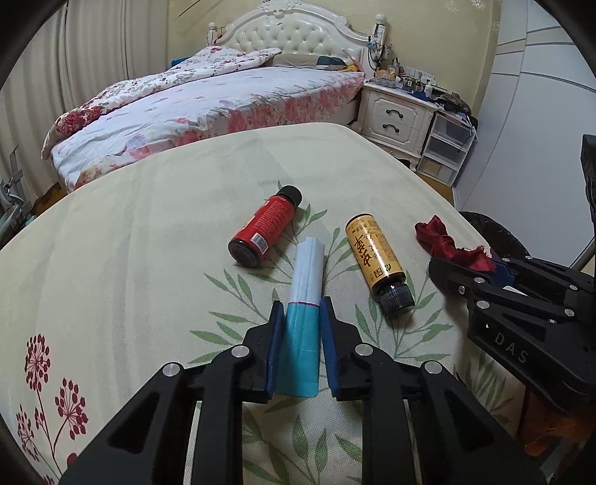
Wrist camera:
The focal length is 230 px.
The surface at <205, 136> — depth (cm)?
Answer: 43.0 cm
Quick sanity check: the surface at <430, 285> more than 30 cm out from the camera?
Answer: no
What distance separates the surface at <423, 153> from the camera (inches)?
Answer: 54.3 in
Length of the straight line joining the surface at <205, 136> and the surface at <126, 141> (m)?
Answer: 0.182 m
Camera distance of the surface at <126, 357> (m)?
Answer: 0.096 m
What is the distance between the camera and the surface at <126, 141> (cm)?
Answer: 30.6 cm
